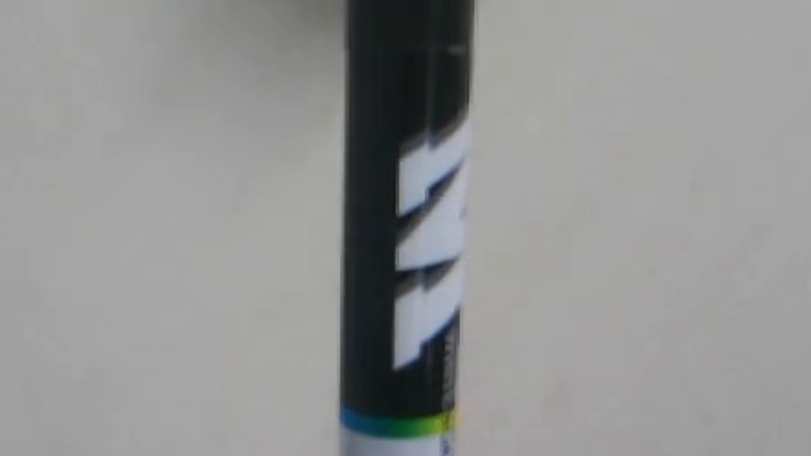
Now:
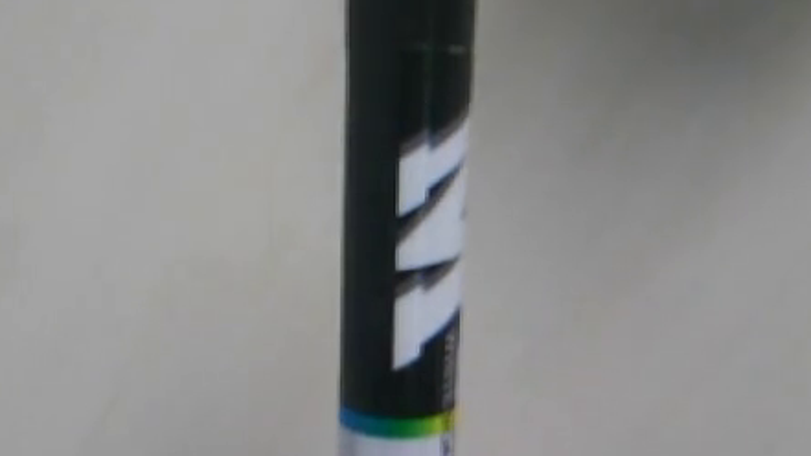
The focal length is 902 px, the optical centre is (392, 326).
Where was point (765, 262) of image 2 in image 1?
hidden
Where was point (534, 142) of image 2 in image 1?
[239, 67]
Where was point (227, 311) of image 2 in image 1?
[21, 175]
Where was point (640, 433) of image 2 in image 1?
[291, 259]
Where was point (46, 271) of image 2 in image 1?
out of view
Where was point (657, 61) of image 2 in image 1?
[317, 20]
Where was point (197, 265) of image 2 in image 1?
[3, 142]
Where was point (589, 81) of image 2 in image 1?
[276, 30]
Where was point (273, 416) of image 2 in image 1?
[48, 251]
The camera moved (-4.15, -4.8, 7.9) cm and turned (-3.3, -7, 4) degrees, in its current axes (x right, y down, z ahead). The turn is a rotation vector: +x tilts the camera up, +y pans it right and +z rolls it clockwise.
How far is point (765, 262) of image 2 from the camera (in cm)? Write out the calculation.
In image 1: hidden, so can't triangulate
Depth ≈ 14.7 cm
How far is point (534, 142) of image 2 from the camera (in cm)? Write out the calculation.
In image 1: (239, 67)
Lens distortion: small
With the camera's turn undone = (239, 67) rotated by (3.3, 7, -4) degrees = (329, 22)
Disparity in x = 329 - 534 = -205 px
Pixels from centre = 329 - 392 = -63 px
Depth = (focal length · move right - pixels from centre · move ahead) / disparity = (902 · (-4.15) - (-63) · 7.9) / (-205) = (-3743.3 - (-497.7)) / (-205) = -3245.6 / (-205) = 15.8 cm
